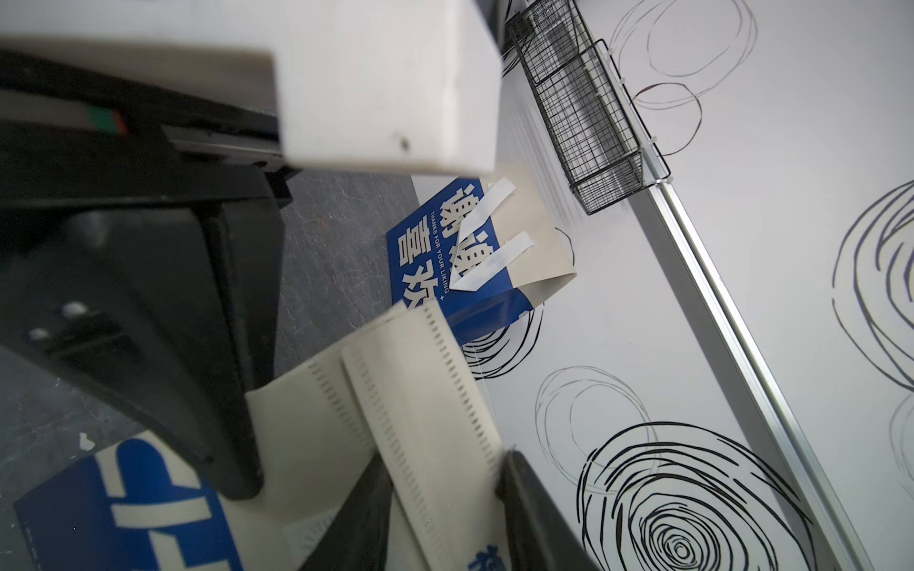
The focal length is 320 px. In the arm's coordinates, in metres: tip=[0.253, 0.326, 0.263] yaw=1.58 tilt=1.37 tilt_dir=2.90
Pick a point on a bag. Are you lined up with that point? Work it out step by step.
Bag: pixel (490, 278)
Spot straight below the gripper: (450, 466)
Gap right in the image ≈ 0.175 m
Gap up in the image ≈ 0.265 m
Image right, in the arm's axes = (cos(yaw), sin(yaw)) = (cos(1.58), sin(1.58)) = (-0.009, 1.000)
Image up, in the arm's axes = (-sin(yaw), cos(yaw)) = (-1.000, -0.009)
Move = gap right × image right + gap up × image up = 0.175 × (-0.009, 1.000) + 0.265 × (-1.000, -0.009) = (-0.267, 0.173) m
Target = tip + move = (0.253, 0.326) + (-0.267, 0.173) = (-0.014, 0.499) m
Distance to move = √((-0.267)² + 0.173²) = 0.318 m
Lined up (within 0.02 m)? 0.318 ≥ 0.02, so no
